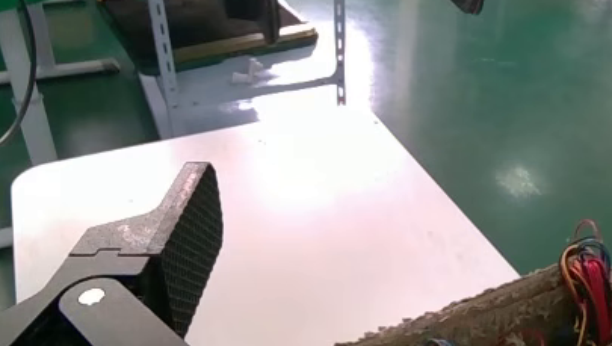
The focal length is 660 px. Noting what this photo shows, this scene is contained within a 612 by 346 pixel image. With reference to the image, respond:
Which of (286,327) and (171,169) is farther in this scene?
(171,169)

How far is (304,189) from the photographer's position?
988mm

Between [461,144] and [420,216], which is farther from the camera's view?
[461,144]

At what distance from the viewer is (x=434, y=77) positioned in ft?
9.043

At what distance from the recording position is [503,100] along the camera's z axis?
258.4 cm

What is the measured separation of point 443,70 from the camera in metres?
2.804

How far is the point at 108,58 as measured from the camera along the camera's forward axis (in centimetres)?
267.4

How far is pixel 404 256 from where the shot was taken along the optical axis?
2.811 ft

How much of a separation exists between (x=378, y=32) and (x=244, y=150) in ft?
7.175

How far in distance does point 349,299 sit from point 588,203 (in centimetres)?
152.4

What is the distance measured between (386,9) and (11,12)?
2.194 metres

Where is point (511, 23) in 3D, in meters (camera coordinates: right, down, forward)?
(1.028, -0.748, 3.170)

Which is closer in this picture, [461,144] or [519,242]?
[519,242]

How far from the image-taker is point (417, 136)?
240.7 cm

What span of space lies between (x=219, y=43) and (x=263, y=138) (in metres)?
0.837

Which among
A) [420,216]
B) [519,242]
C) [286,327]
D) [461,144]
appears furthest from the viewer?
[461,144]

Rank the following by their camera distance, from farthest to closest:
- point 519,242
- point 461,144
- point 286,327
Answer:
point 461,144
point 519,242
point 286,327

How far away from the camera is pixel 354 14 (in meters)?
3.302

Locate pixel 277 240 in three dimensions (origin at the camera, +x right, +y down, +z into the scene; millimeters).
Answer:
(-35, 91, 904)

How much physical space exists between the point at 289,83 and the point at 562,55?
168.8 centimetres

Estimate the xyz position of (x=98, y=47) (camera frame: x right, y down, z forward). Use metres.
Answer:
(-0.843, -0.521, 2.826)

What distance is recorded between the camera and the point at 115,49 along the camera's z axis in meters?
2.803

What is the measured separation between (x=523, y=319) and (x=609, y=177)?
193.7 cm
